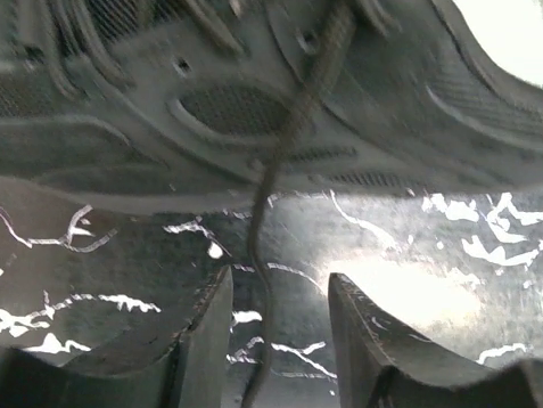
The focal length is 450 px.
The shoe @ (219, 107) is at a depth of 11.0 cm.
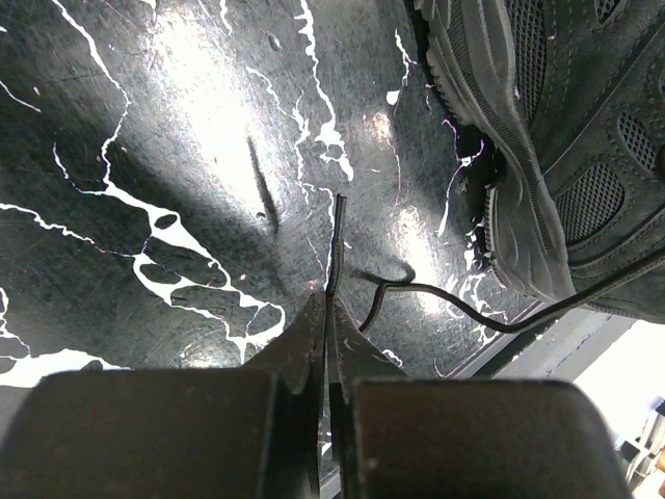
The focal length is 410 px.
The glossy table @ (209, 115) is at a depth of 12.7 cm.
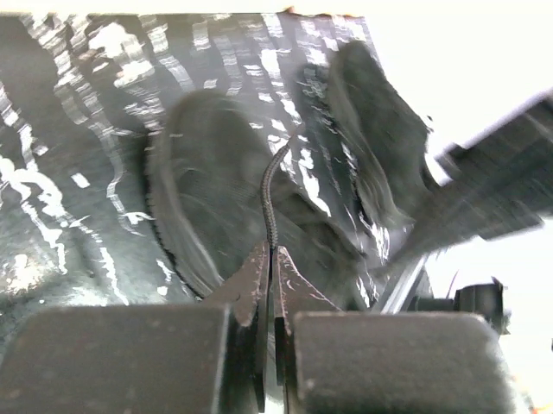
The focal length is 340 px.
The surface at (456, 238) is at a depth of 18.8 cm.
